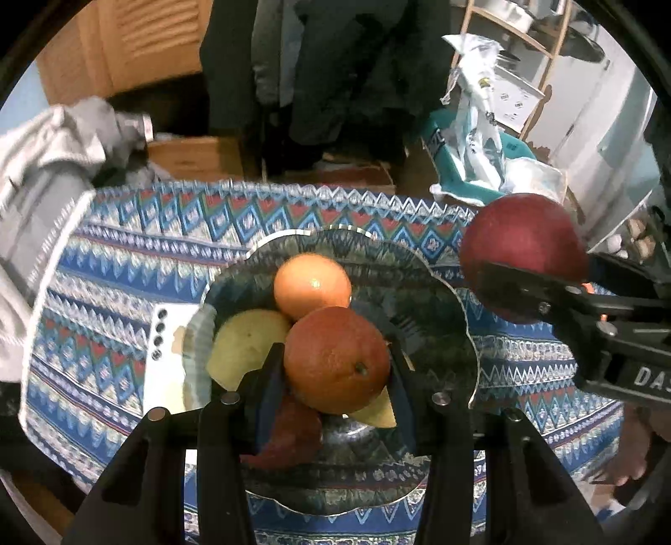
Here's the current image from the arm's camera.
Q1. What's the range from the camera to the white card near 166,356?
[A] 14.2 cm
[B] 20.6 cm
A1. B

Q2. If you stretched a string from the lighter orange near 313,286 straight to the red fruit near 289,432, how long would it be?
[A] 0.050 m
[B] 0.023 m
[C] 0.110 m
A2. C

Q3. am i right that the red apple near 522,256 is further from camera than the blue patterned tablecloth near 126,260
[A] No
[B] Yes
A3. A

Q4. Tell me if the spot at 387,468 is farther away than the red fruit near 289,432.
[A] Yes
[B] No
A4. A

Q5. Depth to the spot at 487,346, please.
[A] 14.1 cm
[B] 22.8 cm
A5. B

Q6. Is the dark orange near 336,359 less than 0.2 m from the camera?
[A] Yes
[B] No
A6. A

